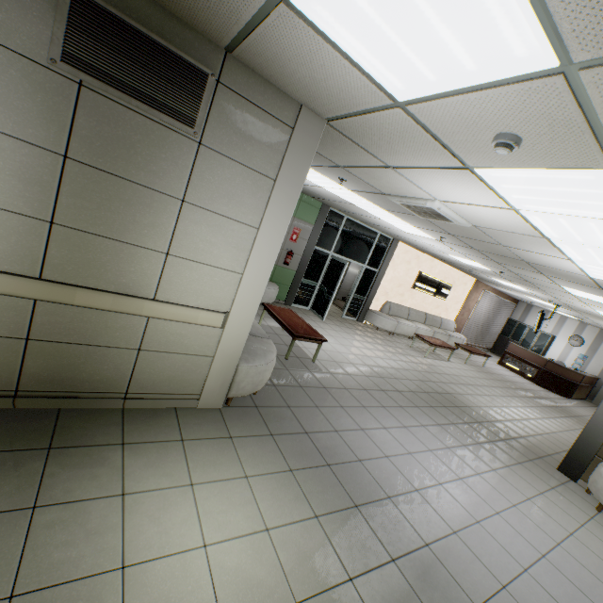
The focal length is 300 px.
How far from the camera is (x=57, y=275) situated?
2373 millimetres

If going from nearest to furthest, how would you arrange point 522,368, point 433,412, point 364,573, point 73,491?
point 73,491, point 364,573, point 433,412, point 522,368

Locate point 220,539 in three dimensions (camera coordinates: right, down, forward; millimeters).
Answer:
(-588, 1715, 2174)

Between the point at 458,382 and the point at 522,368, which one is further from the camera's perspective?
the point at 522,368

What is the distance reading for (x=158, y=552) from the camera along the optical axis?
1.96 metres

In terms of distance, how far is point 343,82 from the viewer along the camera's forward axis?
2.12 m

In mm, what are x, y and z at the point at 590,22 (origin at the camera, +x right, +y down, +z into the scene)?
(1045, -1011, 1091)

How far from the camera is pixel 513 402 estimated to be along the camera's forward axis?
8766 mm

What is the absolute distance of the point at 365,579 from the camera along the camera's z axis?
2291mm

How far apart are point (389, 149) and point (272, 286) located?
18.7 feet

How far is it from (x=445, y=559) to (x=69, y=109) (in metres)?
4.71

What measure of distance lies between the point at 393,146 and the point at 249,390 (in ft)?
10.2

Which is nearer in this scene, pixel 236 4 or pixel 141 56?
pixel 236 4

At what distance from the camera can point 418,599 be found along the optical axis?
2.30 m

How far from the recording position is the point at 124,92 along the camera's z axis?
215cm

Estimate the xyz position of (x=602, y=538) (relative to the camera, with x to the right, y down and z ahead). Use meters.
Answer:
(3.99, 3.14, 3.99)

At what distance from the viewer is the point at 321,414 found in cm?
428

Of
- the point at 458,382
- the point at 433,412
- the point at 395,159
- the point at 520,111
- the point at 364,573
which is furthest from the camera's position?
the point at 458,382

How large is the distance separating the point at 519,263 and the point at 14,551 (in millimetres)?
7793

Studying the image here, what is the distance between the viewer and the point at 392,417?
4992mm

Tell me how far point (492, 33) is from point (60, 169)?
2.68 metres

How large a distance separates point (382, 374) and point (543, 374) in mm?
10467
